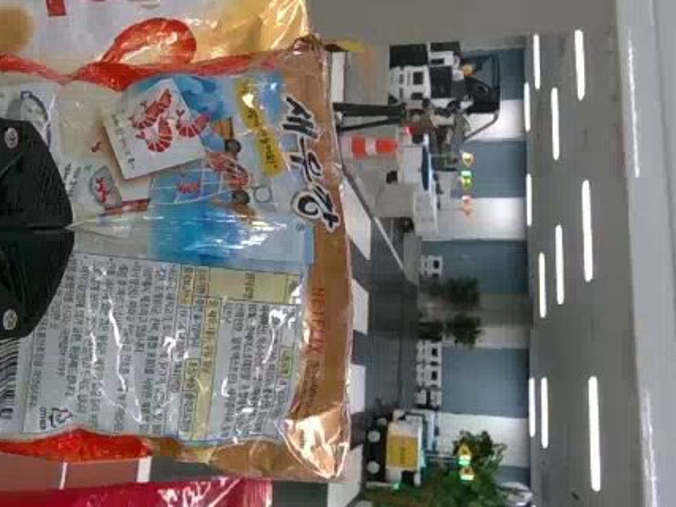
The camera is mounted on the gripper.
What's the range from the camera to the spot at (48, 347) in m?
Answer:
0.155
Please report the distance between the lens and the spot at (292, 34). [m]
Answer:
0.322
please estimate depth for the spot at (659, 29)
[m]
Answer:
0.266
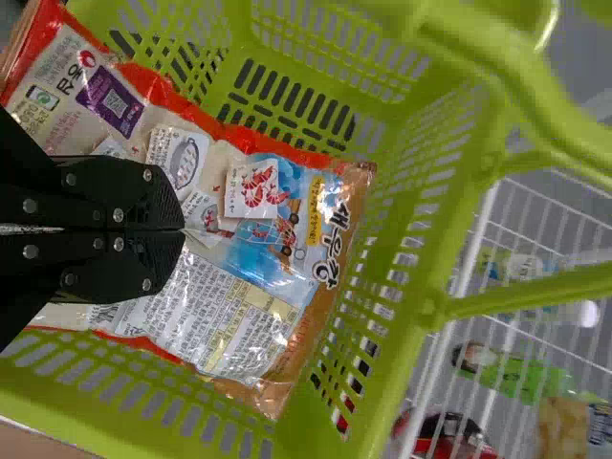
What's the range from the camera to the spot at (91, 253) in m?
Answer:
0.119
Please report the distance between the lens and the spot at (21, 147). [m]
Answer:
0.096
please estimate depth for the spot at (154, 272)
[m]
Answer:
0.154
